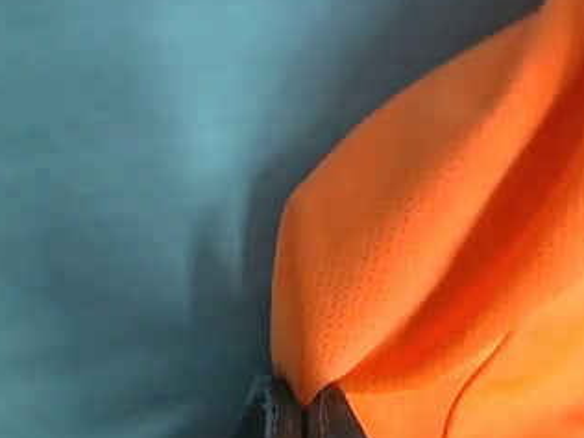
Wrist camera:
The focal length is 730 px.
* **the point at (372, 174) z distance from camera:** 136 mm
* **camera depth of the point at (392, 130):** 141 mm
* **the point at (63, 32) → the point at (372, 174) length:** 59 mm
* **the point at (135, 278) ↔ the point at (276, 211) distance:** 31 mm
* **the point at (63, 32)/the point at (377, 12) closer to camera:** the point at (63, 32)
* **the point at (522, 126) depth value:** 136 mm
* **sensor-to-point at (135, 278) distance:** 140 mm
